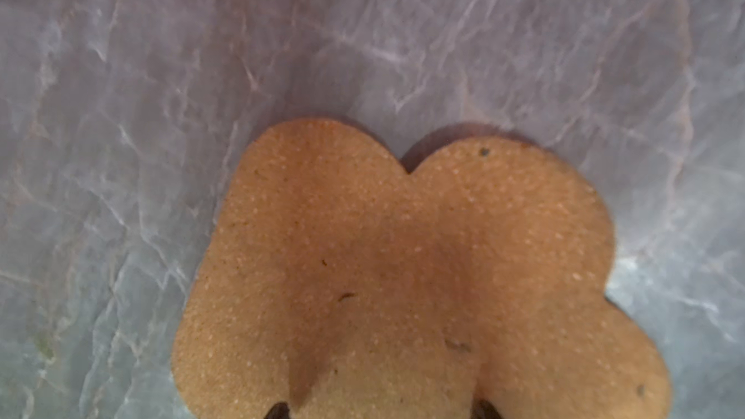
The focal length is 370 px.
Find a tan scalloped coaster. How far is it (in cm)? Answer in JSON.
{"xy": [390, 291], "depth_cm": 9.7}
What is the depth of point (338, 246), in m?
0.10
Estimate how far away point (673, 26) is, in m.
0.09
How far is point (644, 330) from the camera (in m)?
0.10
